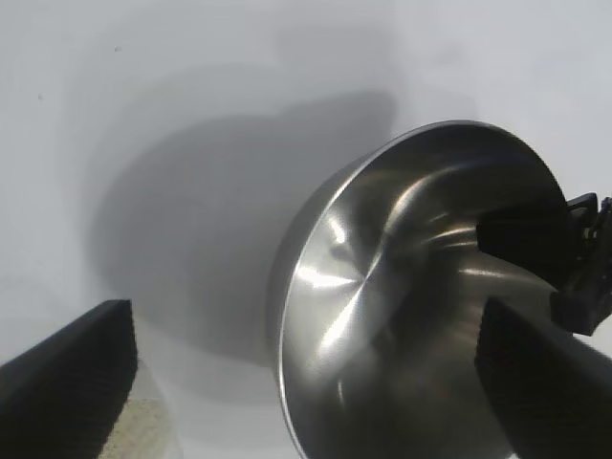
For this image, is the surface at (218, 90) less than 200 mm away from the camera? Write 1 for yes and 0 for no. 0
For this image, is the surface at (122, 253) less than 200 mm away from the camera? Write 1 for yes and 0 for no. 0
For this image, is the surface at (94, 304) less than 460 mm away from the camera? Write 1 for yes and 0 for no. 1
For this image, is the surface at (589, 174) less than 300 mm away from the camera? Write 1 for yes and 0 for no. 0
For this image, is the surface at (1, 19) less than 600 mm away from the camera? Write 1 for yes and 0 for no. 1
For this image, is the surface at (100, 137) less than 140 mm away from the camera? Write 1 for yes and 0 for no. 0
